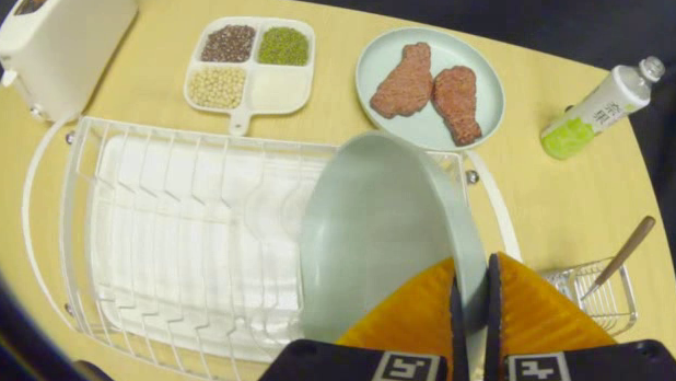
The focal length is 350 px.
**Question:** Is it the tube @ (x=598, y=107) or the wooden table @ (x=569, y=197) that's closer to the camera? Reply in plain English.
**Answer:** The tube, by the look of it.

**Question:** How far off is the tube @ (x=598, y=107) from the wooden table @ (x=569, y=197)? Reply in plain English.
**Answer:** Just about 155 millimeters.

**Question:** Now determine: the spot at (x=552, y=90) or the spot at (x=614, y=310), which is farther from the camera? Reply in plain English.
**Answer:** The spot at (x=552, y=90) is the farther one.

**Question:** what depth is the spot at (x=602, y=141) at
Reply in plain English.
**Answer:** Approximately 448 millimeters.

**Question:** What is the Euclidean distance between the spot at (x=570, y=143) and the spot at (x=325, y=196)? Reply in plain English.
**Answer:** 343 millimeters or so.

